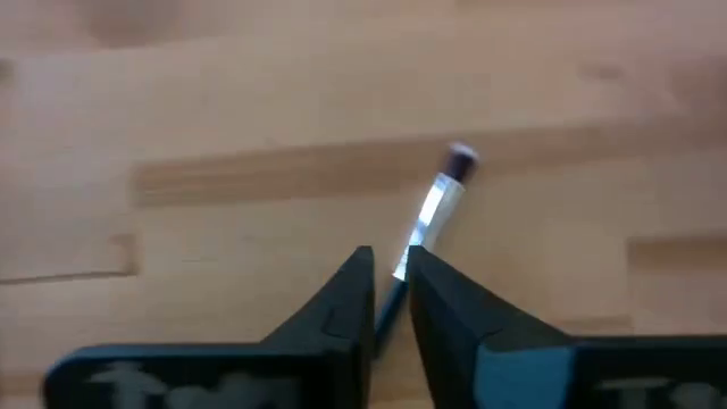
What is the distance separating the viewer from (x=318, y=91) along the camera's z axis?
0.450 feet

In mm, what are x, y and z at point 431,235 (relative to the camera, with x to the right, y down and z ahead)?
(26, 13, 137)

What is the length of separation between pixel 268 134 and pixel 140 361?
0.371 feet

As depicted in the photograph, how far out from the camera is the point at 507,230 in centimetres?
13.5

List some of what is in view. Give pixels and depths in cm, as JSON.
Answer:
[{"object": "thin brush", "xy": [437, 210], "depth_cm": 13.6}]

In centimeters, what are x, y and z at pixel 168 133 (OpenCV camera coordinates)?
(-7.4, -2.6, 14.0)

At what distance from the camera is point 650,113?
13.1cm

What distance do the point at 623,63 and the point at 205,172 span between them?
0.159m

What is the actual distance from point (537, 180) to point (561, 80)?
0.122 feet

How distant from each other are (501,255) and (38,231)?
0.589 feet

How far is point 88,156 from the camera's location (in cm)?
14.2

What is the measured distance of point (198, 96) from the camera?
5.49 inches

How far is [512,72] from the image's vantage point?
13.3 cm

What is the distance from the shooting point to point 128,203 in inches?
5.59

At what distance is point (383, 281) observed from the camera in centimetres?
13.9
